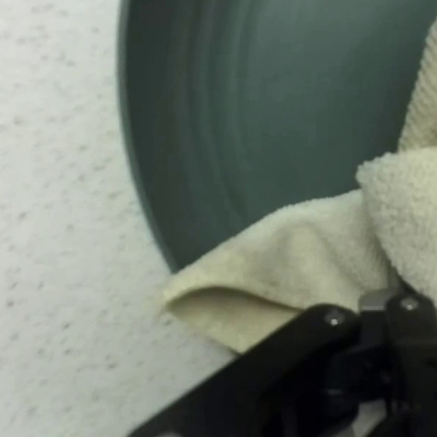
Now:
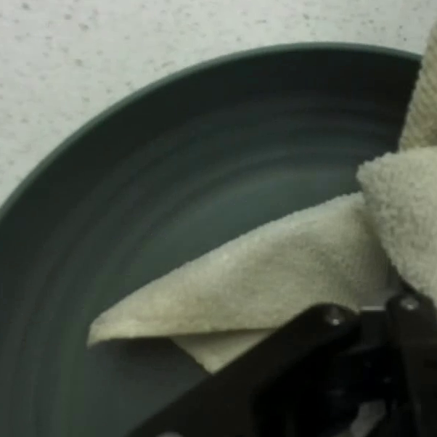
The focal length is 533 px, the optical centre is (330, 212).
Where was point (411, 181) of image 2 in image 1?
moved
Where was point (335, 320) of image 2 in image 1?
on the gripper
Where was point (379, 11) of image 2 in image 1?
out of view
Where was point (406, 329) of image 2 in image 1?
on the gripper
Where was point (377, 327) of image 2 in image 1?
on the gripper
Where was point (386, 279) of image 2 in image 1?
moved
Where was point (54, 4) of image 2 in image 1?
out of view
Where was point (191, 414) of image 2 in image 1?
on the gripper
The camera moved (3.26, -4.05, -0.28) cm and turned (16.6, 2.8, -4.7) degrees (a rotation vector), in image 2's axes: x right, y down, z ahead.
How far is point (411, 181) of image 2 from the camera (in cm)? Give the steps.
In image 1: it moved, so can't triangulate
Depth by eye: about 14.1 cm
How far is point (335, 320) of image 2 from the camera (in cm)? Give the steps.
In image 1: it moves with the camera, so can't triangulate
Depth by eye: about 11.9 cm
